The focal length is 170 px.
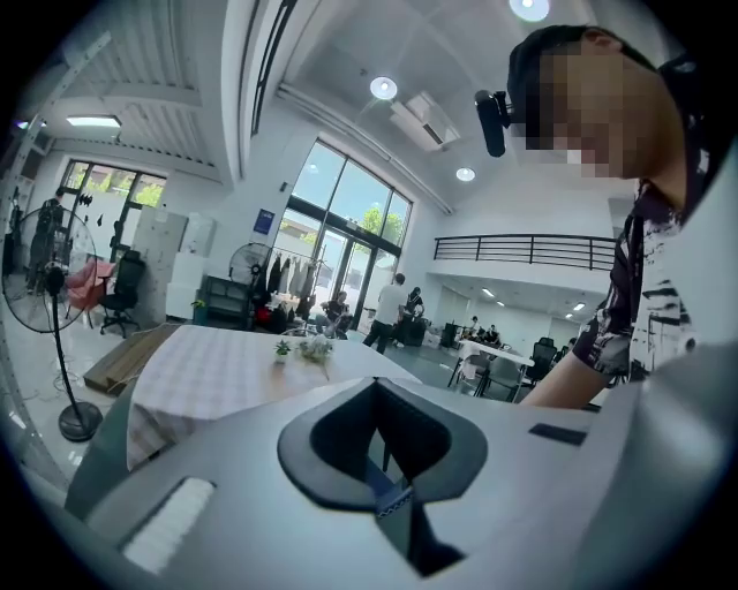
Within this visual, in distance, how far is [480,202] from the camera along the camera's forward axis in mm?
4785

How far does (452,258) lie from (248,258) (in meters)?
5.60

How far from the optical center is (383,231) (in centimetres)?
499.5

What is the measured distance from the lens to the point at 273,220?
306.6 cm

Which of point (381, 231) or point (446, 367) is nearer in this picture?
point (446, 367)

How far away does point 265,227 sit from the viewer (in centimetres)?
298.5

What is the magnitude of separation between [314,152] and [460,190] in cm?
504.3

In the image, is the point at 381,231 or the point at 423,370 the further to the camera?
the point at 381,231

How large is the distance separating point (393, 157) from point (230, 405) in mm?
5358

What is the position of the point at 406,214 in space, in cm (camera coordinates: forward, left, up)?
(543.4, -117.6, 252.5)

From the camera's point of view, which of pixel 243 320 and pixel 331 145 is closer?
pixel 243 320

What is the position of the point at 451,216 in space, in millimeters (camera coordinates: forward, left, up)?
(5641, -2886, 2694)

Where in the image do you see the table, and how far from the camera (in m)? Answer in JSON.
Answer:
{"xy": [220, 369], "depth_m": 0.479}

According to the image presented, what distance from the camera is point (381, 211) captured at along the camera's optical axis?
486.0 cm

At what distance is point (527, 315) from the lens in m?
5.41

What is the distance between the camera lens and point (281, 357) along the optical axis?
0.68 metres

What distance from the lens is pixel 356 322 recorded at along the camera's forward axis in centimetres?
482.9

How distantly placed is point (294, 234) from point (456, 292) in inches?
256.99
